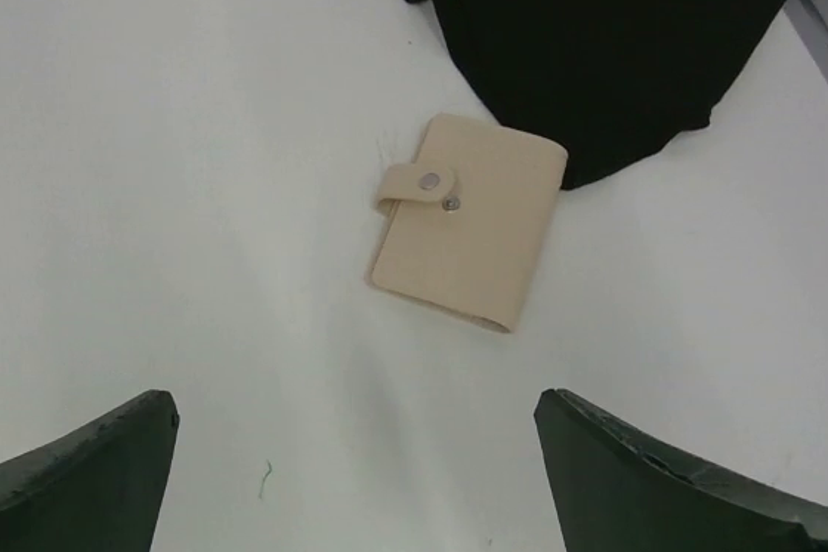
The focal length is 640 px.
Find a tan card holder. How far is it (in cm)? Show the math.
Pixel: (470, 197)
Opposite edges: (380, 190), (543, 240)
Size in pixels = sqrt((543 - 380)^2 + (240 - 190)^2) = 170 px
Actual size: about 8.5 cm
Distance = focal length * actual size / size in pixels = 640 * 8.5 / 170 = 32.0 cm
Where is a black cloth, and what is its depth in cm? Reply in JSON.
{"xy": [601, 56], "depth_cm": 35.7}
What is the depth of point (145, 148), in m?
0.352
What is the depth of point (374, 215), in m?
0.340
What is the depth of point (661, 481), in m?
0.090
